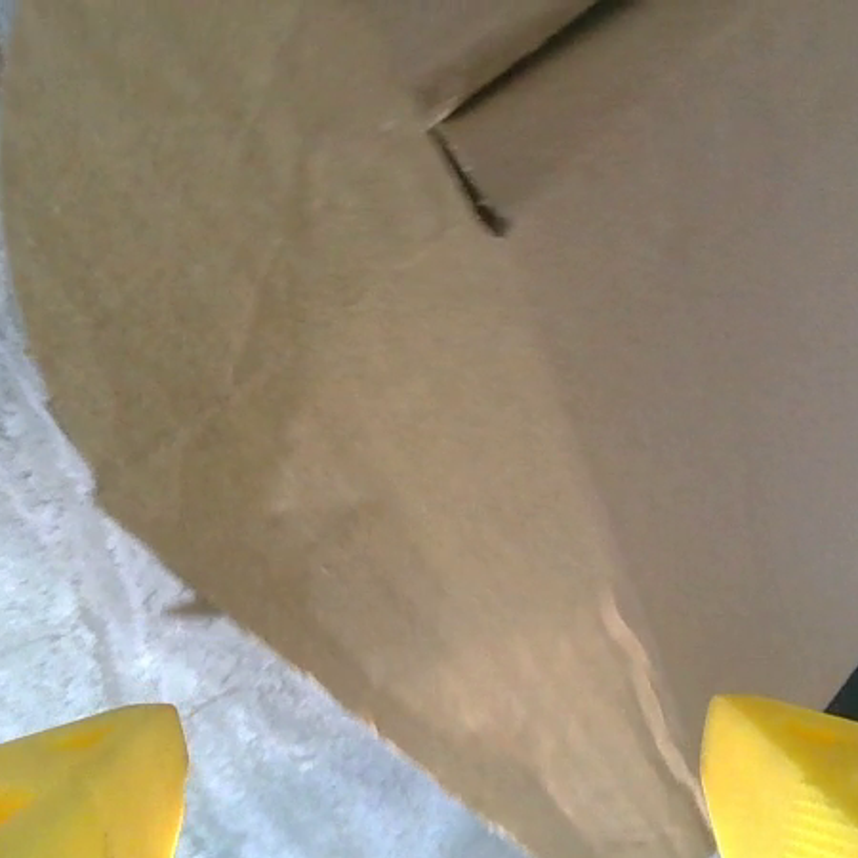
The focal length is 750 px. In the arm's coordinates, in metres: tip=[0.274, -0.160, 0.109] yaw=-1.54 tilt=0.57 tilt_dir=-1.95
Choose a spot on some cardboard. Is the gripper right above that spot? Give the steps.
Cardboard: at (561, 481)
Where the gripper would land: (371, 636)
Gap right in the image ~ 0.032 m
Gap up in the image ~ 0.016 m
Image right, in the arm's axes = (cos(yaw), sin(yaw)) = (cos(-1.54), sin(-1.54)) = (0.031, -1.000)
Image up, in the arm's axes = (-sin(yaw), cos(yaw)) = (1.000, 0.031)
Move = gap right * image right + gap up * image up = 0.032 * (0.031, -1.000) + 0.016 * (1.000, 0.031) = (0.017, -0.032) m
Target = tip + move = (0.274, -0.160) + (0.017, -0.032) = (0.291, -0.192) m
Length of the move = sqrt(0.017**2 + (-0.032)**2) = 0.036 m
Lined up (within 0.02 m)? 0.036 >= 0.02, so no
